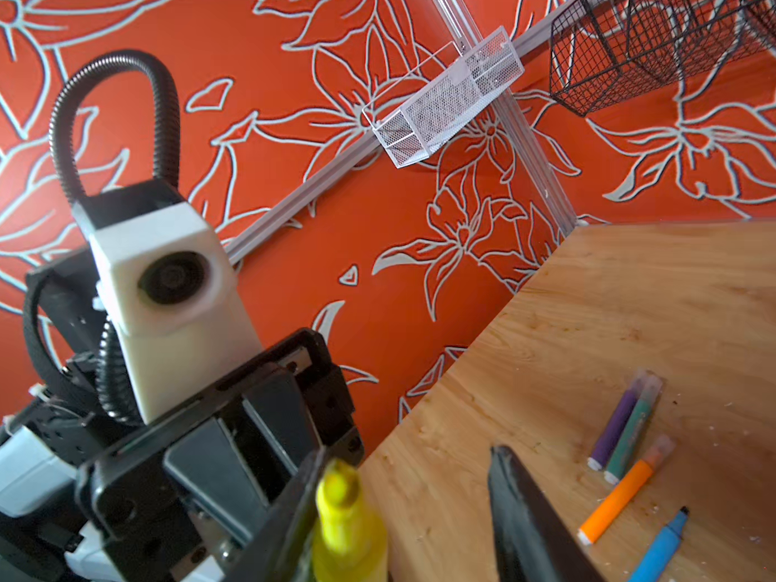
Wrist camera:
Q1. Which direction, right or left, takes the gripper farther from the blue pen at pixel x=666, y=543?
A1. Left.

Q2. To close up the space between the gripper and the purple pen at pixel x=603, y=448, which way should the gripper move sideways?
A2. Right.

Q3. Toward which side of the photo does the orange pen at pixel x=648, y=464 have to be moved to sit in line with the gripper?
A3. Left.

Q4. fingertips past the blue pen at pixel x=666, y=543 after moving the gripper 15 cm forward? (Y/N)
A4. Y.

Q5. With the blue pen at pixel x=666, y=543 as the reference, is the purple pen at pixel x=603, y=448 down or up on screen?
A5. Up.

